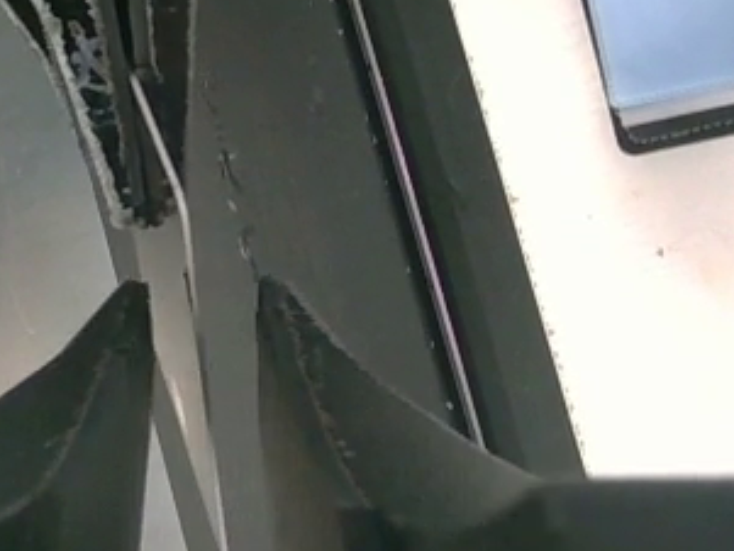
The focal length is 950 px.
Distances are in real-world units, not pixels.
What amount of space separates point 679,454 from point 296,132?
0.164m

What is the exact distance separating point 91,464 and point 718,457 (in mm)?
261

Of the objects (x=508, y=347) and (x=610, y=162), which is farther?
(x=508, y=347)

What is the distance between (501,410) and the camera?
0.342 meters

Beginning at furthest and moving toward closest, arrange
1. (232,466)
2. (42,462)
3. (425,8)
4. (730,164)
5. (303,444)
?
(232,466), (425,8), (730,164), (303,444), (42,462)

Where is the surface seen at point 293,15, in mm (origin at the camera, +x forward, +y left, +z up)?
(338, 26, 94)

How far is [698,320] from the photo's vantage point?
309 mm

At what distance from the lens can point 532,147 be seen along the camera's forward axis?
0.318m

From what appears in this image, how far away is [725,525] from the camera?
1.41 inches

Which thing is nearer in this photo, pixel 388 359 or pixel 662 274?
pixel 662 274

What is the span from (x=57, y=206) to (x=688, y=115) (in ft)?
0.820

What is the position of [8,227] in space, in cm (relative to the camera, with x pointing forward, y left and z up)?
(41.1, 16.1, 2.1)

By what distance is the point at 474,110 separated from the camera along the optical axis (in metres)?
0.326

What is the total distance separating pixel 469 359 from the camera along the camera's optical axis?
0.343 m

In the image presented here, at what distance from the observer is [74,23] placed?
0.361 feet

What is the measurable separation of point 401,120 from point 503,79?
1.57 inches

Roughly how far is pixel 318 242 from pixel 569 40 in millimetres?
111

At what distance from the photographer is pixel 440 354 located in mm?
344

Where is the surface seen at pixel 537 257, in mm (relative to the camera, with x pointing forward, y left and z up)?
(324, -54, 7)

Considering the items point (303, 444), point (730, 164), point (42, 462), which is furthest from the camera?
point (730, 164)

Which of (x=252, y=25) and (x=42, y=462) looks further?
(x=252, y=25)

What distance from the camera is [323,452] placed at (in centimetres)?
8.7

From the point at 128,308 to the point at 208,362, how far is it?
0.822 feet
